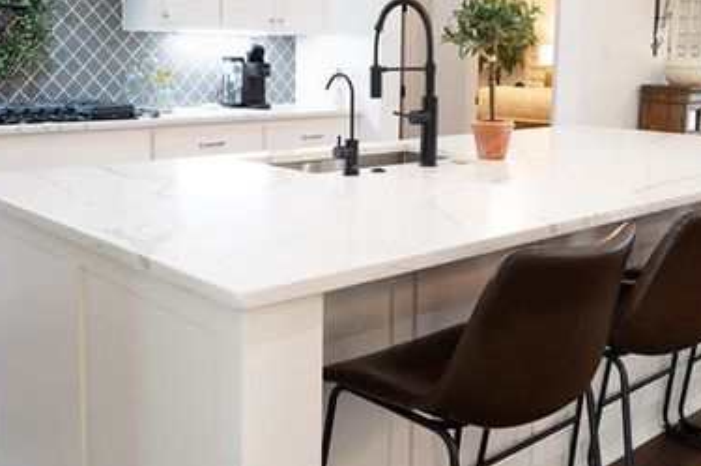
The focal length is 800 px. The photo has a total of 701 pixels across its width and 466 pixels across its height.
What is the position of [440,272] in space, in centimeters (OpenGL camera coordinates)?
(23, -9, -209)

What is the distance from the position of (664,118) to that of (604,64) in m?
0.57

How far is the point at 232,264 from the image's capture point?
1321 mm

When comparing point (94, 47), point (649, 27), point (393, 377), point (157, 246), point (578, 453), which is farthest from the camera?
point (649, 27)

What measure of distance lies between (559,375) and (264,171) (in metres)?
1.00

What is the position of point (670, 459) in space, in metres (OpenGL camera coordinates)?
(1.05, -0.73, -2.73)

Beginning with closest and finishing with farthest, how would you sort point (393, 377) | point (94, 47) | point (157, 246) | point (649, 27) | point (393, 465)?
point (157, 246) < point (393, 377) < point (393, 465) < point (94, 47) < point (649, 27)

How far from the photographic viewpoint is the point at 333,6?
490 centimetres

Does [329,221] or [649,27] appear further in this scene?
[649,27]

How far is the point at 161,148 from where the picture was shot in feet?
13.0

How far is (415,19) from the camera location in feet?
18.6

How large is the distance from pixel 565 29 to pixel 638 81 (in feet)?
2.91

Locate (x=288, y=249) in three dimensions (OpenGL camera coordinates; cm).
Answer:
(-11, -2, -142)

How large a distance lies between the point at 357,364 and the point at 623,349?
65cm

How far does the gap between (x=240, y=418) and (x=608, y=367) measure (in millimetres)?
1242

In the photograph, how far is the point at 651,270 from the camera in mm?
1817

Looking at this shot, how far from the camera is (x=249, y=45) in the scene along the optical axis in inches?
194

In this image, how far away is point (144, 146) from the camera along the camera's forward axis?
3907 mm

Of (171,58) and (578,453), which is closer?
(578,453)

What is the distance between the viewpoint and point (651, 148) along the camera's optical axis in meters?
2.87

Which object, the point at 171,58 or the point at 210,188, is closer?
the point at 210,188

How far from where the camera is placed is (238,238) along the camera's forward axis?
1492 millimetres

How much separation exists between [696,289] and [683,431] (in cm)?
117
